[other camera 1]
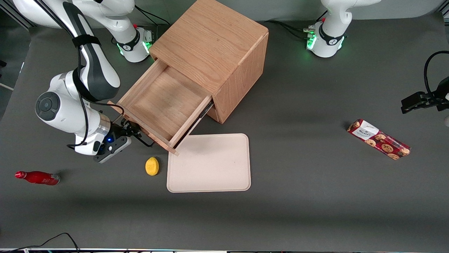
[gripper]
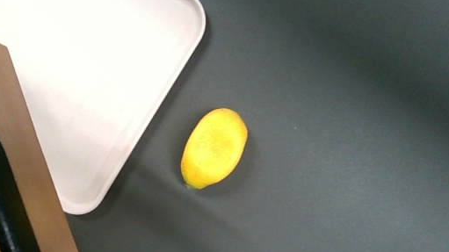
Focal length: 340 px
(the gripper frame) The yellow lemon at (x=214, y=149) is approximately 5.2 cm in width.
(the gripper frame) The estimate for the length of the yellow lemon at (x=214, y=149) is 8.5 cm.
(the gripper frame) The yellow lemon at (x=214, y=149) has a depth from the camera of 32.4 cm.
